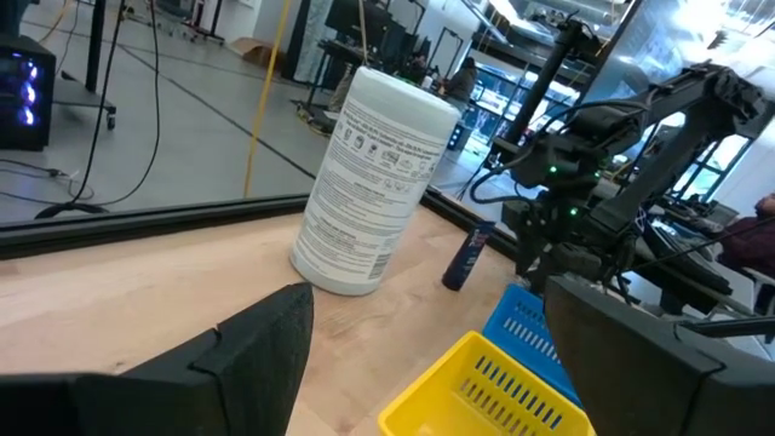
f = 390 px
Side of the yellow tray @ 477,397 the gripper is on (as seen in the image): left
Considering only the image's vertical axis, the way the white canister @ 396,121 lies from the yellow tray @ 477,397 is up.
